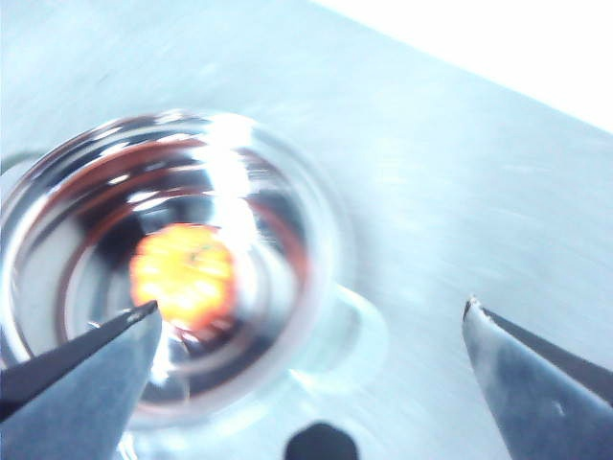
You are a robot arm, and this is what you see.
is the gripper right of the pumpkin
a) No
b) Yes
b
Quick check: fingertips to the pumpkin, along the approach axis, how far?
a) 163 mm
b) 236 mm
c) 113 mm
a
